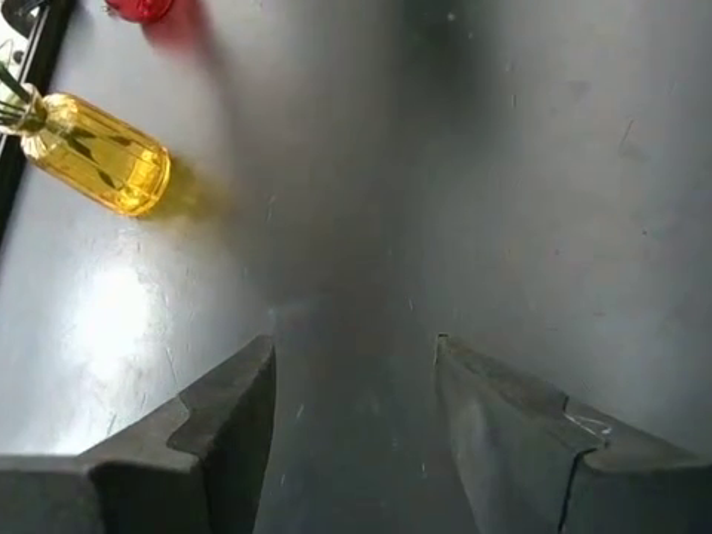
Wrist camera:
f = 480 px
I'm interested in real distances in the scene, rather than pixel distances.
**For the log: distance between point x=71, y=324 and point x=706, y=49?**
About 0.444 meters.

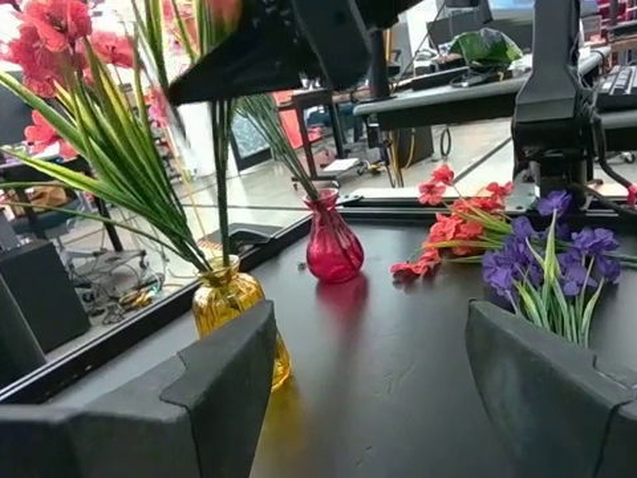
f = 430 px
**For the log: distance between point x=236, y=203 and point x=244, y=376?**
About 4.472 meters.

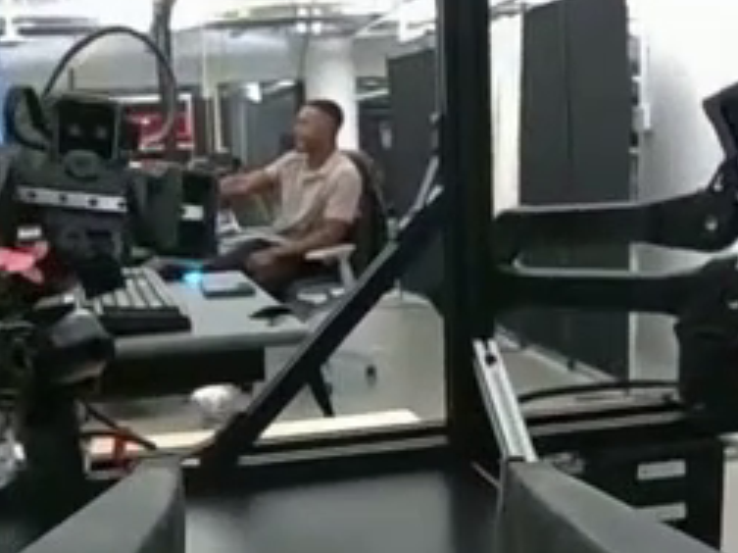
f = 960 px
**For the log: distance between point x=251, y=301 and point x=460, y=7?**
About 0.692 meters.

